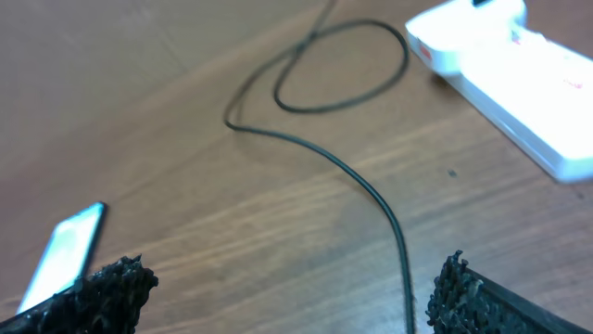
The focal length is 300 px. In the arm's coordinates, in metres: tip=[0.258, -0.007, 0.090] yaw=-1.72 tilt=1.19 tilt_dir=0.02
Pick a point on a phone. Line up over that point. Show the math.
Phone: pixel (67, 258)
Where the gripper would land: below the picture
Error right in the picture ~ -0.314 m
Error up in the picture ~ 0.104 m
Picture right, in the arm's axes = (cos(yaw), sin(yaw)) = (cos(-1.72), sin(-1.72)) = (-0.149, -0.989)
Picture up, in the arm's axes = (-sin(yaw), cos(yaw)) = (0.989, -0.149)
Move = error right * picture right + error up * picture up = -0.314 * (-0.149, -0.989) + 0.104 * (0.989, -0.149) = (0.150, 0.295) m
New position = tip + move = (0.258, -0.007) + (0.150, 0.295) = (0.408, 0.288) m
Length of the move = sqrt(0.150**2 + 0.295**2) = 0.331 m
Already lined up (within 0.02 m)? 0.331 >= 0.02, so no
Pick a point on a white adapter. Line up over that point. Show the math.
White adapter: pixel (523, 79)
Where the gripper would land: below the picture
Error right in the picture ~ 0.135 m
Error up in the picture ~ 0.142 m
Picture right, in the arm's axes = (cos(yaw), sin(yaw)) = (cos(-1.72), sin(-1.72)) = (-0.149, -0.989)
Picture up, in the arm's axes = (-sin(yaw), cos(yaw)) = (0.989, -0.149)
Move = error right * picture right + error up * picture up = 0.135 * (-0.149, -0.989) + 0.142 * (0.989, -0.149) = (0.120, -0.155) m
New position = tip + move = (0.258, -0.007) + (0.120, -0.155) = (0.378, -0.162) m
Length of the move = sqrt(0.120**2 + (-0.155)**2) = 0.196 m
Already lined up (within 0.02 m)? 0.196 >= 0.02, so no
